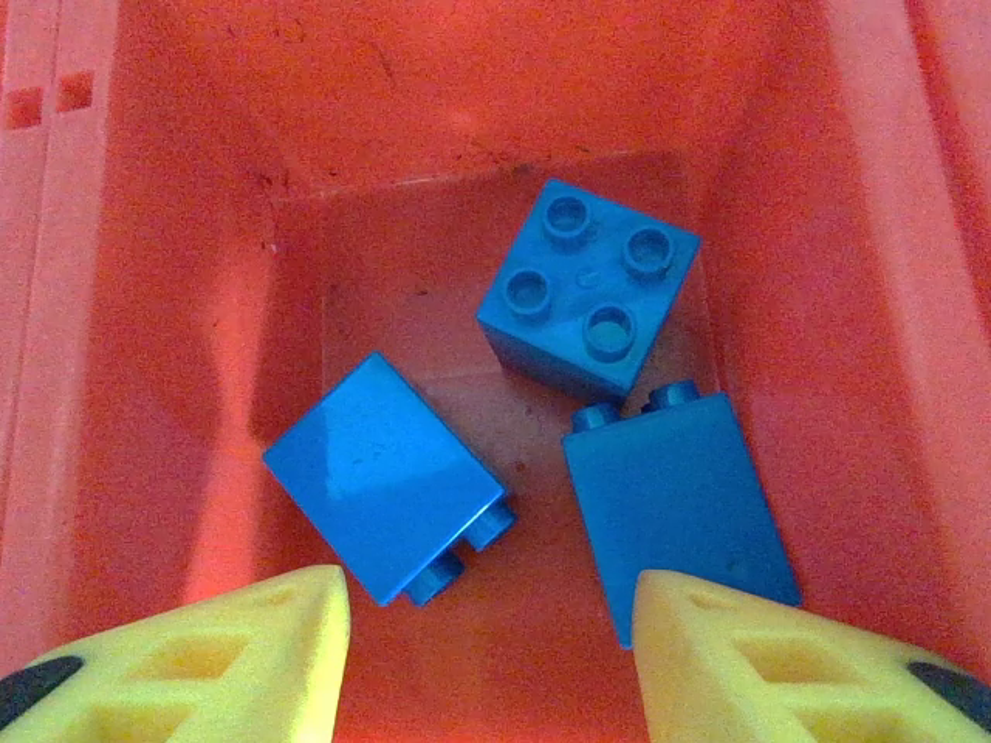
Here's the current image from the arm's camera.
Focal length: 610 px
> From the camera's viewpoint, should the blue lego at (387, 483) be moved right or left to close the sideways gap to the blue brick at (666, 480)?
right
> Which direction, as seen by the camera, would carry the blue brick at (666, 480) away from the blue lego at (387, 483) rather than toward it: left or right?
right
